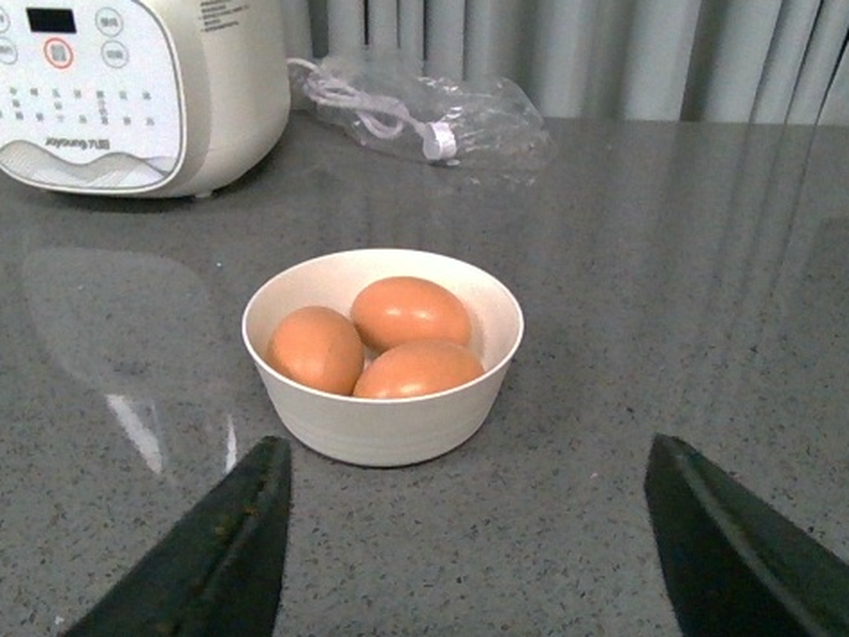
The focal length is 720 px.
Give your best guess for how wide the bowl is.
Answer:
The real width of the bowl is roughly 10.8 cm.
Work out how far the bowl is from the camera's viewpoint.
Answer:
From the look of it, the bowl is 26.8 cm from the camera.
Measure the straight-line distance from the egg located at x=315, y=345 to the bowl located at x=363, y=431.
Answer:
The estimated distance from the bowl located at x=363, y=431 to the egg located at x=315, y=345 is 4.6 cm.
